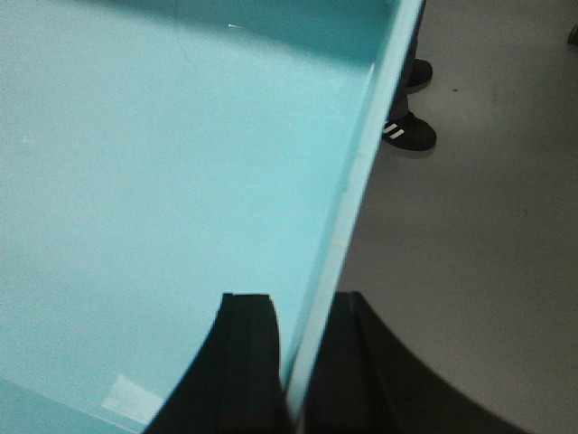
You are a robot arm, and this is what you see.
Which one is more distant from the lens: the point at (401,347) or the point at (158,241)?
the point at (158,241)
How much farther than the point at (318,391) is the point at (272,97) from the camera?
~12.7 cm
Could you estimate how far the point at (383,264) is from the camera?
~127.6 cm
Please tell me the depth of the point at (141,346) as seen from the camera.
~20.4 cm
